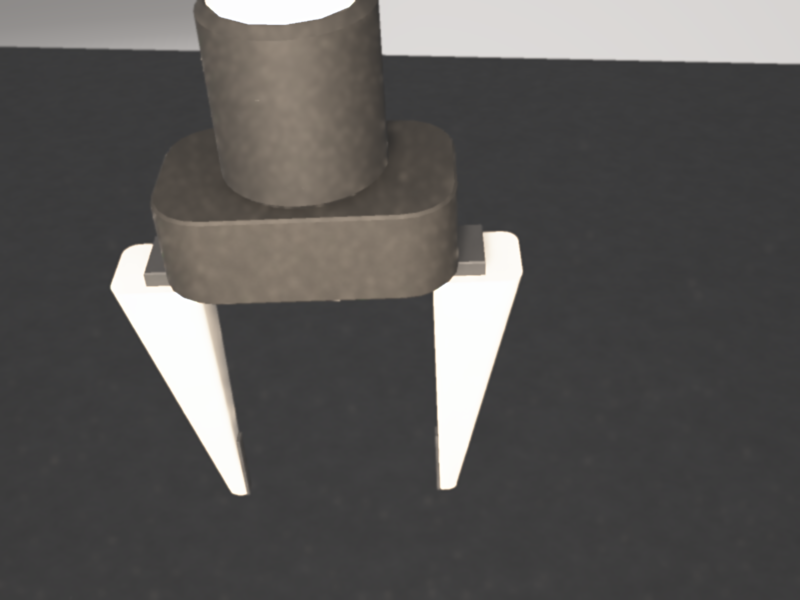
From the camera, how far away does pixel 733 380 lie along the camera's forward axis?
2.366 m

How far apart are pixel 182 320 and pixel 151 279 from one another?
0.061ft

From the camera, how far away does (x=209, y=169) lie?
0.348 meters

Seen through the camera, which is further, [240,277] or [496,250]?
[496,250]

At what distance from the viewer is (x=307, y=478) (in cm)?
208.2

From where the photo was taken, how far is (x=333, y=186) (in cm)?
32.1

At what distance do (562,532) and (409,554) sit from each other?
0.283 m

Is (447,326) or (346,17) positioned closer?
(346,17)

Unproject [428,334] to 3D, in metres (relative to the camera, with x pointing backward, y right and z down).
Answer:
(-2.547, 0.068, 0.082)

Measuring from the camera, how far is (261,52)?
0.292 metres

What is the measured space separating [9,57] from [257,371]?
277.6cm

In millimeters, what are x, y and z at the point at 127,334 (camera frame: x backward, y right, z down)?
(-2559, -650, 82)

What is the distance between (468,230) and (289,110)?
91 mm

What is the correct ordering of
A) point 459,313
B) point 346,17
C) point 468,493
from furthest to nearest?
point 468,493 > point 459,313 > point 346,17

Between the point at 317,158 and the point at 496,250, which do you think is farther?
the point at 496,250

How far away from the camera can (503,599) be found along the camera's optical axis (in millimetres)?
1800

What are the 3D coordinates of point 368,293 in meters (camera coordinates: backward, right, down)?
(-0.340, -0.010, -0.002)

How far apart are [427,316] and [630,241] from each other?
69.8 centimetres

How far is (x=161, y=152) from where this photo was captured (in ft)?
11.742

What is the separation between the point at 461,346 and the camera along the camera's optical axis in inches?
14.88

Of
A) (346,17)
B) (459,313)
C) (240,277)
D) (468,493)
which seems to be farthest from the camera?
(468,493)

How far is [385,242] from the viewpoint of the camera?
1.074ft

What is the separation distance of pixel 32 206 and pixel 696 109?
232.2 cm
